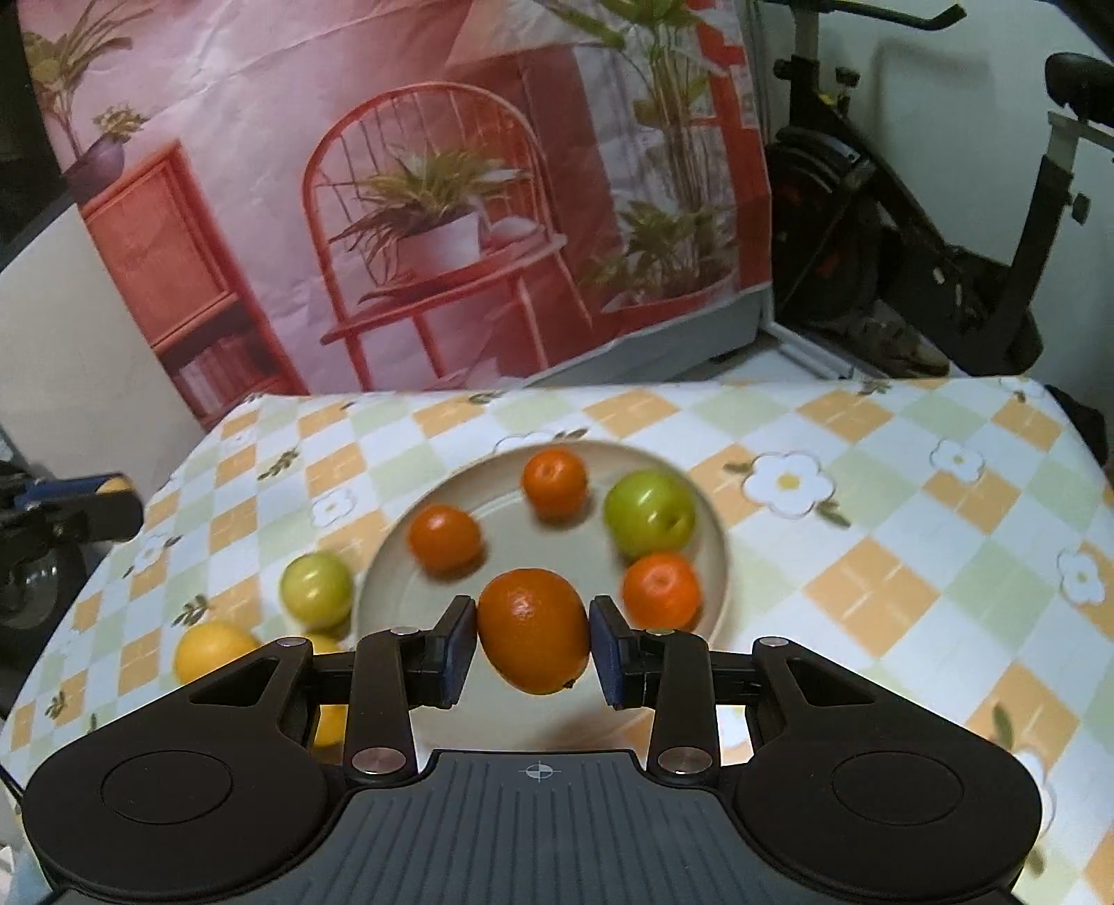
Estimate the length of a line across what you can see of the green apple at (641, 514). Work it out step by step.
Actual size ~ 4.5 cm
Opposite edges: (605, 523), (693, 502)
Size in pixels = sqrt((693 - 605)**2 + (523 - 502)**2) = 90 px
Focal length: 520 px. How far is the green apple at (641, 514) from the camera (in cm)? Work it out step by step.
Distance from the camera = focal length * actual size / size in pixels = 520 * 4.5 / 90 = 26.0 cm
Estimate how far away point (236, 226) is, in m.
0.646
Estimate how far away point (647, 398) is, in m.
0.389
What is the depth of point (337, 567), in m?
0.292
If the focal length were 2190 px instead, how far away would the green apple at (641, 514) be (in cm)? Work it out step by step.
Distance from the camera = focal length * actual size / size in pixels = 2190 * 4.5 / 90 = 109.5 cm
